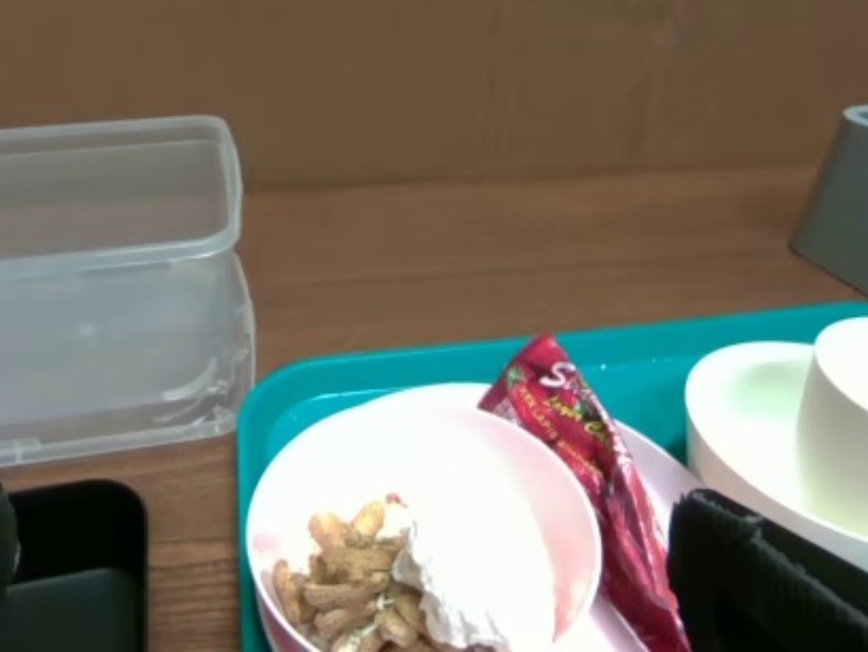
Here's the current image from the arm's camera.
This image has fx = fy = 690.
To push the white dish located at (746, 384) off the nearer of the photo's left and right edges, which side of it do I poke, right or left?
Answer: left
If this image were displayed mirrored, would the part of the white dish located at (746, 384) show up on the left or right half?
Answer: left
